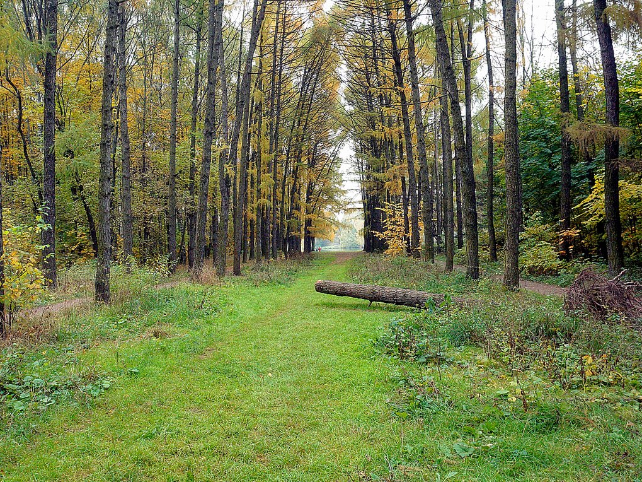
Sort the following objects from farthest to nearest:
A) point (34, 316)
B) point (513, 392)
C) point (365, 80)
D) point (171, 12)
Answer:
point (365, 80)
point (171, 12)
point (34, 316)
point (513, 392)

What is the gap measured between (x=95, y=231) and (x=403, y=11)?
20.0 metres

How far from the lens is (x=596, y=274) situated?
22.7ft

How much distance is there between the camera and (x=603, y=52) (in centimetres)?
1031

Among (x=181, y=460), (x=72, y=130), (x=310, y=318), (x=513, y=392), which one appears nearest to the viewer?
(x=181, y=460)

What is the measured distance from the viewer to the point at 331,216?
3669 centimetres

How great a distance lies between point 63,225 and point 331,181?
21.3 metres

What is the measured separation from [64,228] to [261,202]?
40.0 feet

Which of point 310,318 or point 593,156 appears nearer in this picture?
point 310,318

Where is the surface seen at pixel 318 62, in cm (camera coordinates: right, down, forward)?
(-18, -1091, 2196)

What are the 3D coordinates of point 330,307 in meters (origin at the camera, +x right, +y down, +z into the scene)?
(0.25, 1.81, 9.82)

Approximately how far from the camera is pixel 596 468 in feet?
8.94

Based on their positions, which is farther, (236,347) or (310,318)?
(310,318)

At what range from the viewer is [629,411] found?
11.3 ft

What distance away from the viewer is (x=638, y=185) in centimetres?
1155

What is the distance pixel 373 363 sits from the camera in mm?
5400

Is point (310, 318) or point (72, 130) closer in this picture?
point (310, 318)

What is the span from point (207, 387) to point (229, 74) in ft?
71.9

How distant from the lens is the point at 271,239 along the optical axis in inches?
950

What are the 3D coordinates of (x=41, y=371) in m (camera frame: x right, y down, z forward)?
(-3.43, 1.60, 4.28)

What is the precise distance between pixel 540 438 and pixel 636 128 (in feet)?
50.3

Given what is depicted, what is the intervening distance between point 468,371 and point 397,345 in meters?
1.38

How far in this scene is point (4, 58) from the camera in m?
10.3
